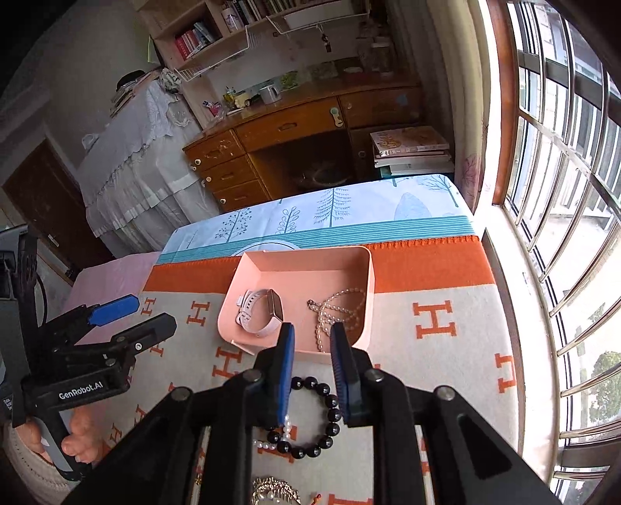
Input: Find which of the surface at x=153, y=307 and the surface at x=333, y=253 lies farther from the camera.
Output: The surface at x=153, y=307
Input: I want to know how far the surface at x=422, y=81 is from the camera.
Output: 640 mm
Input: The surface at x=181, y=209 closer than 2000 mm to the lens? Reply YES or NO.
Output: YES
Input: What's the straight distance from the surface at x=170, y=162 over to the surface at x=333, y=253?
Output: 1283 mm
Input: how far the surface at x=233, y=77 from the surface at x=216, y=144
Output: 609 mm
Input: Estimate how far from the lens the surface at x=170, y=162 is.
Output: 1082 mm
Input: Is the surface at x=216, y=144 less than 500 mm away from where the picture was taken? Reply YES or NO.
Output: NO
